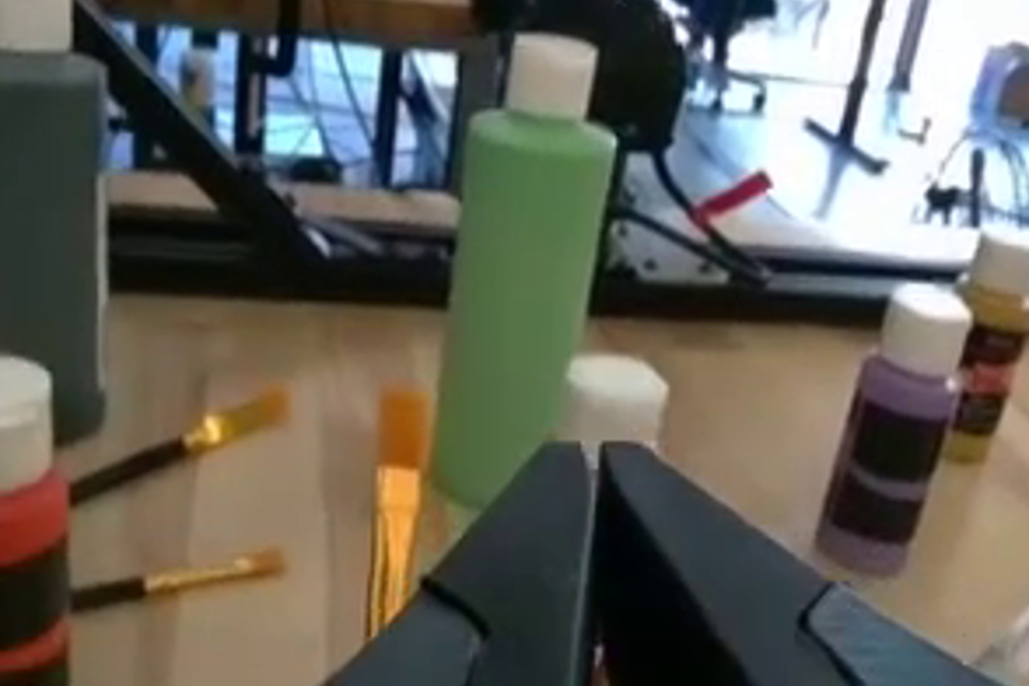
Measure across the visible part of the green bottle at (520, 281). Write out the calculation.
True size ≈ 4.6 cm
Endpoints: (453, 274), (589, 289)
Apparent size = √((589 − 453)² + (289 − 274)²) = 137 px
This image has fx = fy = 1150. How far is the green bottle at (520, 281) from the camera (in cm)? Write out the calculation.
Distance from the camera = focal length × true size / apparent size = 1150 × 4.6 / 137 = 38.6 cm
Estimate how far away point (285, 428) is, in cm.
44.3
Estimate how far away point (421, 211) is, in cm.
66.2
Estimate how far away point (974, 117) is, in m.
4.037
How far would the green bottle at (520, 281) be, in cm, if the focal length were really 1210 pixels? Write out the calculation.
Distance from the camera = focal length × true size / apparent size = 1210 × 4.6 / 137 = 40.6 cm
